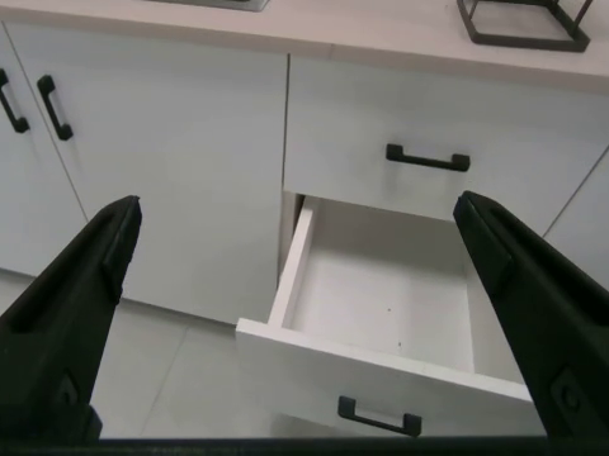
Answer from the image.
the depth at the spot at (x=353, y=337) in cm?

The depth is 65.4 cm.

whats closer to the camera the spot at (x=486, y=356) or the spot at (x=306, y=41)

The spot at (x=306, y=41) sits closer.

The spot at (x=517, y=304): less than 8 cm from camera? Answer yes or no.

No

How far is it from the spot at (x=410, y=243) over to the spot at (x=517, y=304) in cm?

I'd say 69.9 cm.

